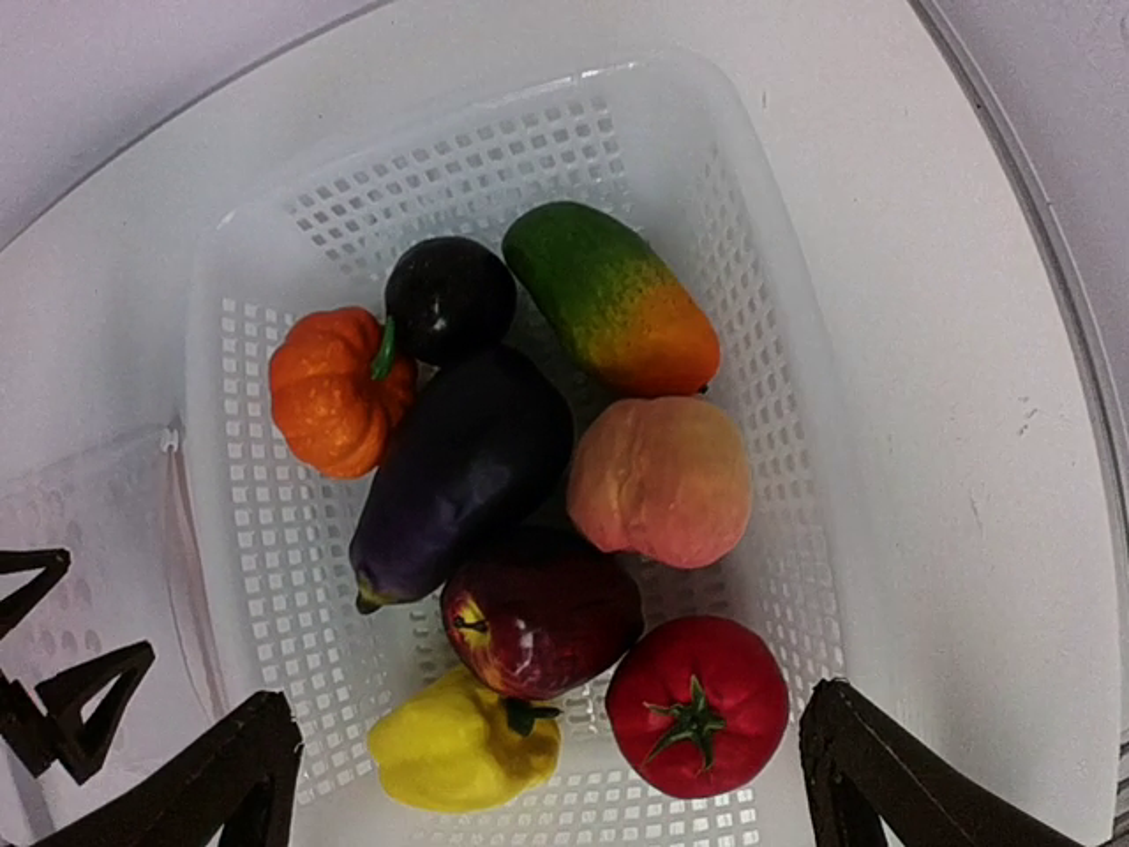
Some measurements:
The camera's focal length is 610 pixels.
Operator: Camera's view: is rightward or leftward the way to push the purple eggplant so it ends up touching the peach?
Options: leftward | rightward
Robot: rightward
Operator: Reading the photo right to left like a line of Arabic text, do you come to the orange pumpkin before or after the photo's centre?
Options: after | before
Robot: after
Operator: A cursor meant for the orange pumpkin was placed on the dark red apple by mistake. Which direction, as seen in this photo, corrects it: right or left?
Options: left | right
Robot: left
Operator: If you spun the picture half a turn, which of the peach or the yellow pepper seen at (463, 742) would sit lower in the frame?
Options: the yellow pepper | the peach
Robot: the peach
